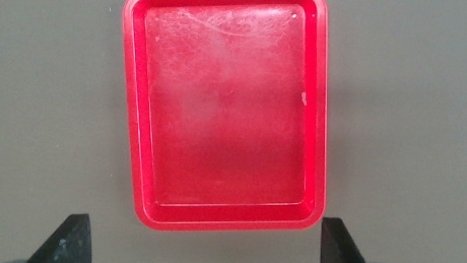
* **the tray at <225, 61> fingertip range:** 39 centimetres
